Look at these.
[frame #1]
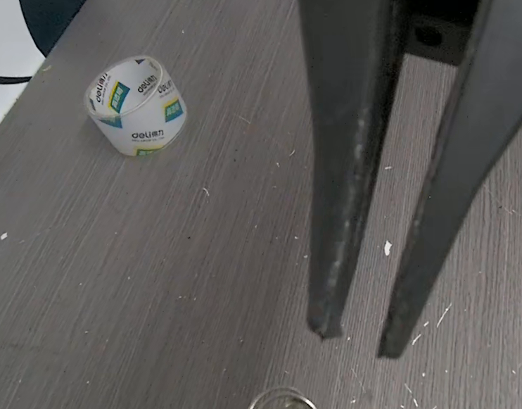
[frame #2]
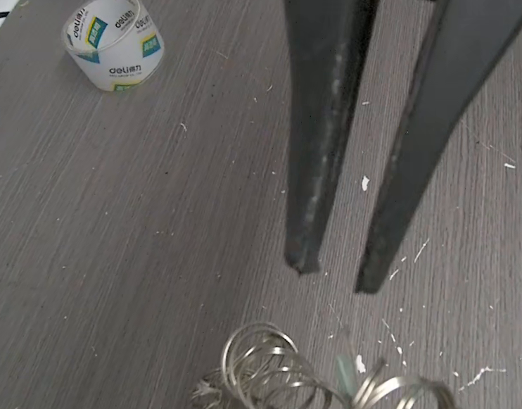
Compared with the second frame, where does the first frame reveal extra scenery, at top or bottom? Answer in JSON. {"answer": "top"}
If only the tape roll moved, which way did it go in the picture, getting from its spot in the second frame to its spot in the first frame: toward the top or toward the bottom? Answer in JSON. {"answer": "toward the bottom"}
